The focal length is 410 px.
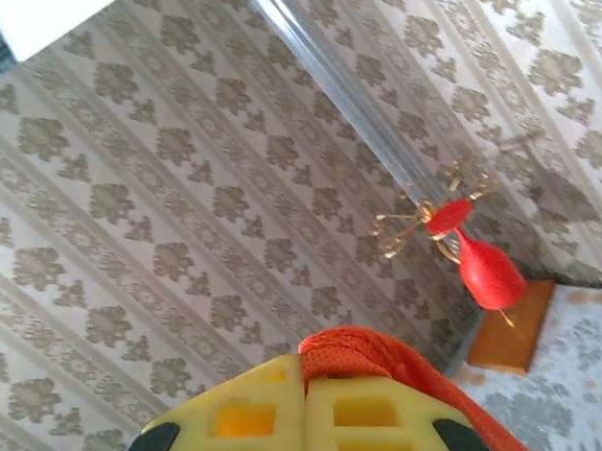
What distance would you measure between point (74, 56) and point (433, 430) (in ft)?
2.458

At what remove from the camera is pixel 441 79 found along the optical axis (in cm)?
65.7

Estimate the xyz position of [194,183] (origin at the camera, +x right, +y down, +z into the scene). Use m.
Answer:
(-0.184, -0.074, 0.707)

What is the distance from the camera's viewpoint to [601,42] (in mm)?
466

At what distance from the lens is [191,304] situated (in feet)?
2.301

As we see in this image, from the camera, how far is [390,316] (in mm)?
867

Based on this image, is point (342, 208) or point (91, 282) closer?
point (91, 282)

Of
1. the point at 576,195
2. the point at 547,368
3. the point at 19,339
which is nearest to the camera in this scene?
the point at 19,339

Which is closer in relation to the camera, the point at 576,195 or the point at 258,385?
the point at 258,385

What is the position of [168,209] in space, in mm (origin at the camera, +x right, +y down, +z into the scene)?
(-224, -28, 689)

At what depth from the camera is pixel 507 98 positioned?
0.603 meters

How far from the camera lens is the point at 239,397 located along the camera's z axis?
72 millimetres

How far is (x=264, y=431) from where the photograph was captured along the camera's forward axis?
0.073 meters

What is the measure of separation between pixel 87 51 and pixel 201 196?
0.957 feet

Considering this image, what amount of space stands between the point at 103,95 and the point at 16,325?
1.236 feet

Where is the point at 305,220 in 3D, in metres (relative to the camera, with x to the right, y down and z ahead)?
(0.009, -0.009, 0.791)

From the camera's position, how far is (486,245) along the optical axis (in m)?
0.636

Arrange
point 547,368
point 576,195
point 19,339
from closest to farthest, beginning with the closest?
point 19,339, point 576,195, point 547,368

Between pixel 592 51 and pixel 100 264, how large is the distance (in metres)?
0.738

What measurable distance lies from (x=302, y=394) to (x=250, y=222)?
26.83 inches

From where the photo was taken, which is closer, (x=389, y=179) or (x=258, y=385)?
(x=258, y=385)

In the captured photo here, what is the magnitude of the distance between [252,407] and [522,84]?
63.6 cm

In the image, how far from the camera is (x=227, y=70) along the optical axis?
73.5 cm
